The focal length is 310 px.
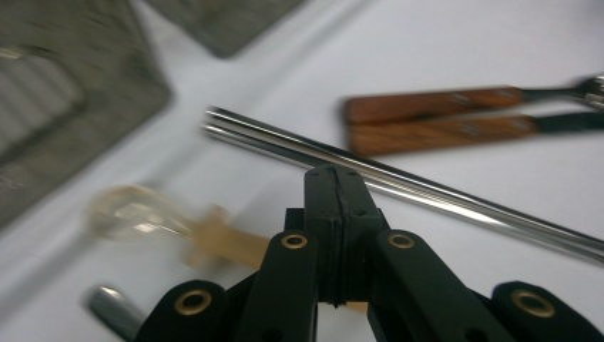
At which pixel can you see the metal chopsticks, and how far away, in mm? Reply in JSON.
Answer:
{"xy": [398, 177], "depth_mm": 153}

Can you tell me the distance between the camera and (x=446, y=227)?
146mm

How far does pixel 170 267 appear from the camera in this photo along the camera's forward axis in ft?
0.424

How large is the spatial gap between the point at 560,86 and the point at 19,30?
25.5cm

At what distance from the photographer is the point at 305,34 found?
0.605 ft

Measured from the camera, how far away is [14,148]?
107mm

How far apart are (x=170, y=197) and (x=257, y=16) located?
0.105 m

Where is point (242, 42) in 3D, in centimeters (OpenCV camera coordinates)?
(-3.3, -7.2, 17.2)

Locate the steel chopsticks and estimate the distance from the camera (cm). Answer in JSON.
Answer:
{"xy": [428, 194], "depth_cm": 15.1}

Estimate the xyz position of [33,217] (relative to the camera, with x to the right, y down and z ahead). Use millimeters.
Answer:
(-116, 20, 132)

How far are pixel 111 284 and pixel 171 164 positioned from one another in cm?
5.6

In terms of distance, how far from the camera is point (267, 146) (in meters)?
0.152

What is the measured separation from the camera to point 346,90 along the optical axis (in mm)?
171

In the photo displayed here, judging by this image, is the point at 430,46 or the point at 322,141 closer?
the point at 322,141

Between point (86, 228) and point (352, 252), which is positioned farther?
point (86, 228)

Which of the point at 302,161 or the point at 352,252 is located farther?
the point at 302,161

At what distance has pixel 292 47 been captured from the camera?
0.590ft

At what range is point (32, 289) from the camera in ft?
0.400

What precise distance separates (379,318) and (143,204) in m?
0.114
